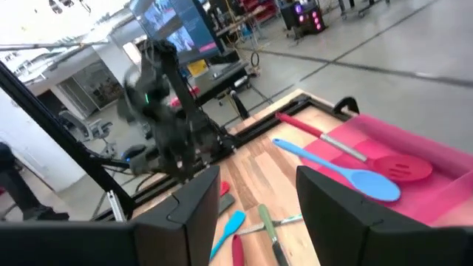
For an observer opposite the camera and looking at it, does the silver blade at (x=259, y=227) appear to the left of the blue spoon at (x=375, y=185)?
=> No
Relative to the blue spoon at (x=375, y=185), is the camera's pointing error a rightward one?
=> No
